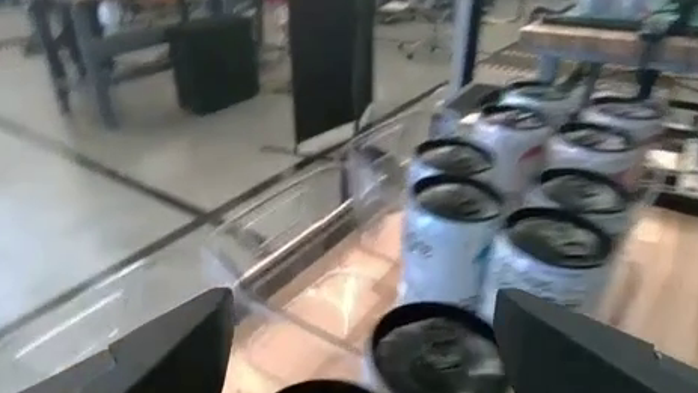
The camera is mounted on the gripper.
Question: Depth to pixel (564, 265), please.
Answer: 8.7 inches

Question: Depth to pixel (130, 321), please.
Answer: 63.5 inches

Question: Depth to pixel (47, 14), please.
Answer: 131.2 inches

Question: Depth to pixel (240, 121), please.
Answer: 129.2 inches

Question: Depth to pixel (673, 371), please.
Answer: 2.7 inches

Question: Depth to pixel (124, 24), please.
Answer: 131.6 inches

